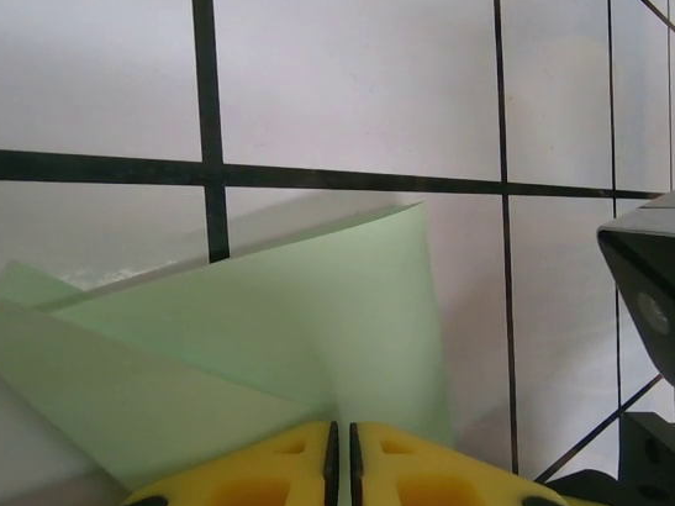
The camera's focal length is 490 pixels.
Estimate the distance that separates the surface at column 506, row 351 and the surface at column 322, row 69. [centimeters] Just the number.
10.1
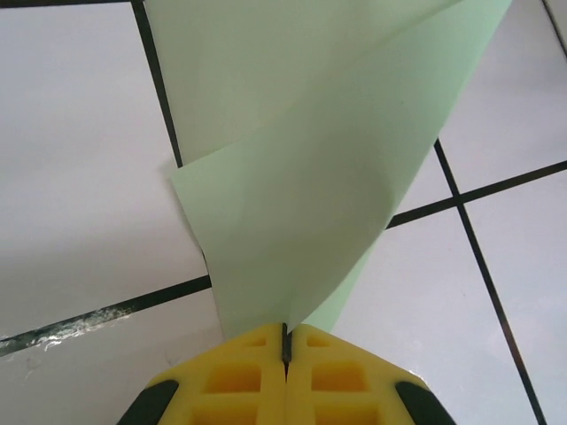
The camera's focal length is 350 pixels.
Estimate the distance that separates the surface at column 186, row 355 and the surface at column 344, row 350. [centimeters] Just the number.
5.1
